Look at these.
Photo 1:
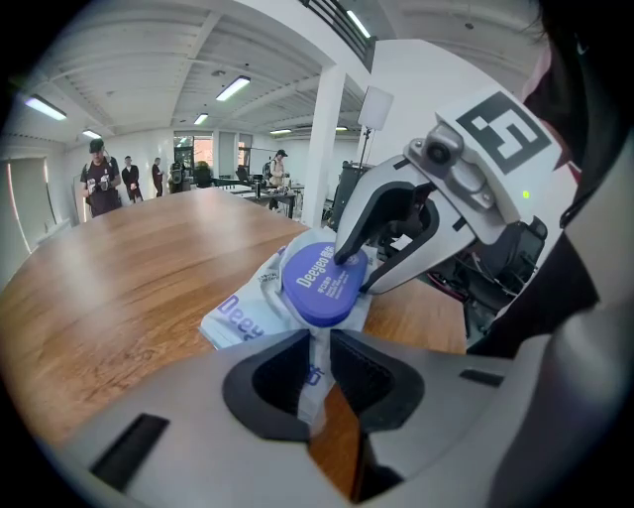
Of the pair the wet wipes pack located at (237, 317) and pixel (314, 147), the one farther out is pixel (314, 147).
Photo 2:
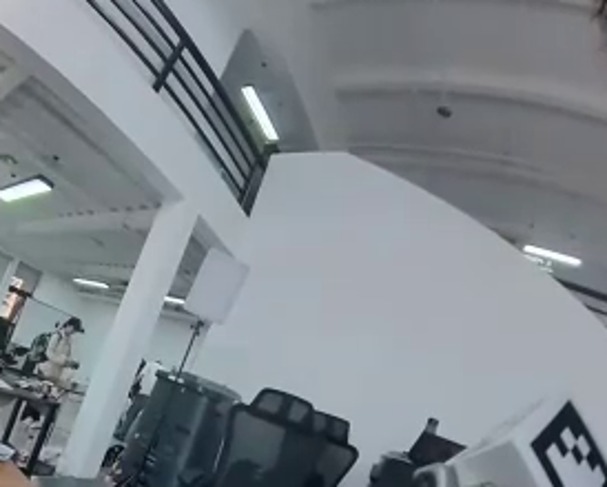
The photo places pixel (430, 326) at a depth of 2.750 metres.
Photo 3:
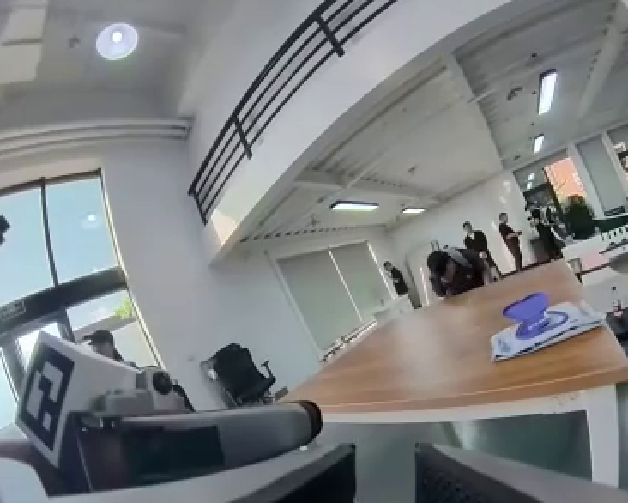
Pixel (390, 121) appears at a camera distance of 2.785 metres.
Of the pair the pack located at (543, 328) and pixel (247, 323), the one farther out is pixel (247, 323).
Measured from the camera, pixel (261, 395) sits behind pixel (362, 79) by 1.095 metres.
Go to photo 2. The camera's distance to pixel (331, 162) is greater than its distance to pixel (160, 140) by 1.467 metres.
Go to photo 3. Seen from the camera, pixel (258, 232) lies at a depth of 4.615 metres.
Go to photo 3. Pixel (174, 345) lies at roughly 3.302 metres from the camera.
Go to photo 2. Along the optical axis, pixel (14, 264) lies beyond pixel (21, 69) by 2.221 metres.
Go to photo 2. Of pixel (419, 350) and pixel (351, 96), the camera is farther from pixel (351, 96).
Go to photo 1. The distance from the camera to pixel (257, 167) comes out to 4.308 metres.
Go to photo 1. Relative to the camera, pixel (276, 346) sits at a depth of 0.075 metres.
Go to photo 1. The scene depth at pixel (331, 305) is 0.124 metres.
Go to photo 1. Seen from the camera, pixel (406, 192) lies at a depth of 0.121 metres.
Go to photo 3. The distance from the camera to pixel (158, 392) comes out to 0.154 metres.
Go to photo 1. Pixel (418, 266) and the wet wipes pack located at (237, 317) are 0.149 metres apart.
